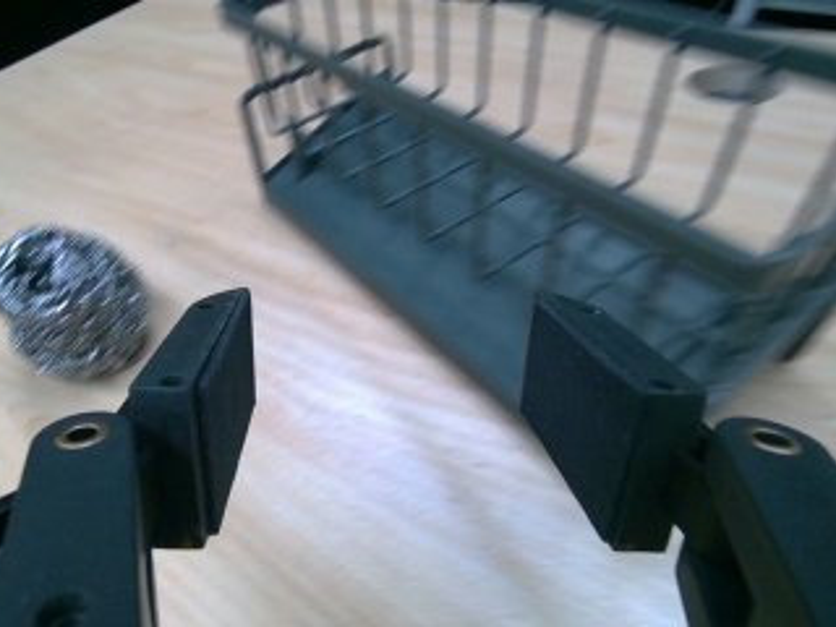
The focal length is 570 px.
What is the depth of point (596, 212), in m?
0.12
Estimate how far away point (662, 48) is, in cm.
37.7
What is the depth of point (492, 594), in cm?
16.3
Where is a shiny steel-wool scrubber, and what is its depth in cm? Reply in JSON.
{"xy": [71, 299], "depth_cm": 20.9}
